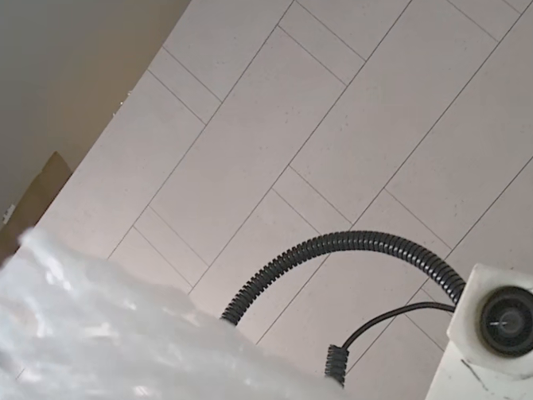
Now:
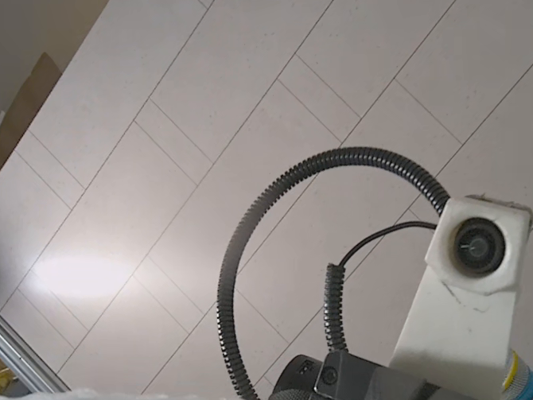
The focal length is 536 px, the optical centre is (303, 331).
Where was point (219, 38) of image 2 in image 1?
[216, 150]
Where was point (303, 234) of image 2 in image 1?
[294, 332]
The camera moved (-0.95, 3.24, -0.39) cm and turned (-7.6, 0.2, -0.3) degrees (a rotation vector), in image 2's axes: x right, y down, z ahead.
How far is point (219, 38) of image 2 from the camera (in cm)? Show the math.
Same point in image 1: (216, 150)
Lens distortion: small, but non-square pixels can throw off triangulation
Estimated depth ≈ 73.5 cm
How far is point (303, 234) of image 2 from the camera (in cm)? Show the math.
Same point in image 1: (294, 332)
Lens distortion: small, but non-square pixels can throw off triangulation
Estimated depth ≈ 74.8 cm
